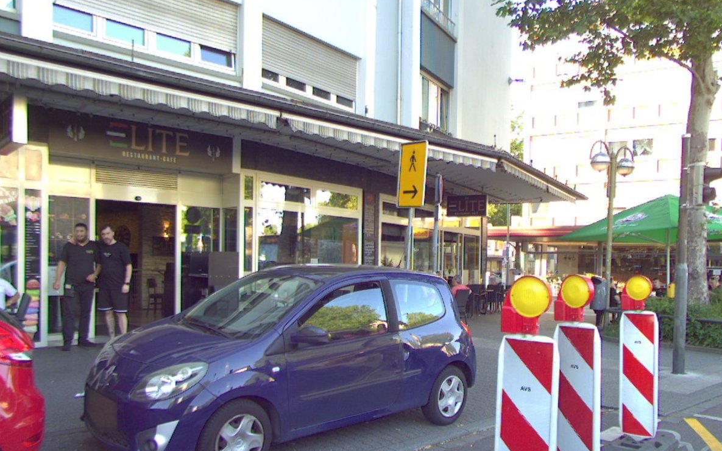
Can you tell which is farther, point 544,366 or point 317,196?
point 317,196

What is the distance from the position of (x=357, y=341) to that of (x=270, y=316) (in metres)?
0.76

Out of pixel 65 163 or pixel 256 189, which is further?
pixel 256 189

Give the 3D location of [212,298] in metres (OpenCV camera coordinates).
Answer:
(-1.32, 0.63, 5.37)

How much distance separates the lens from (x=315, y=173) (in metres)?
12.5

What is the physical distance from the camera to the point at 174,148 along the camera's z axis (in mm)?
10134

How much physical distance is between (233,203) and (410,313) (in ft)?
20.0

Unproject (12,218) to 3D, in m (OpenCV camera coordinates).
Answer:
(-4.88, -0.08, 8.52)

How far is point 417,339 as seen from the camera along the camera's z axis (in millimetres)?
5337

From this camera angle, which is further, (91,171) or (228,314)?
(91,171)

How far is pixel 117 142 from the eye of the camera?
952 centimetres

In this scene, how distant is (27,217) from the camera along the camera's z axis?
338 inches

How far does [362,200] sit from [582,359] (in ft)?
19.7

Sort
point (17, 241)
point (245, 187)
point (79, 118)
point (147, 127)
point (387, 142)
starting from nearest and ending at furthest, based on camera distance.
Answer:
point (17, 241)
point (79, 118)
point (147, 127)
point (387, 142)
point (245, 187)

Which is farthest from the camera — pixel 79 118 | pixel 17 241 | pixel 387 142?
pixel 387 142

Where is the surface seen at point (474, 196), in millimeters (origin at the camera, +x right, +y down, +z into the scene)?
(3238, -780, 17277)

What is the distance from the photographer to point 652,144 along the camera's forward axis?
1278 inches

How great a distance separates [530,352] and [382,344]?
18.8 feet

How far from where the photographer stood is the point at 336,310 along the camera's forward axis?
6.70 meters

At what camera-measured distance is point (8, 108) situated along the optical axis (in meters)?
7.62

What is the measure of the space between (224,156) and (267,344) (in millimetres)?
6864

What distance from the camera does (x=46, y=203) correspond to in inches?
348

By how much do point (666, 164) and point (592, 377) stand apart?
2713 cm
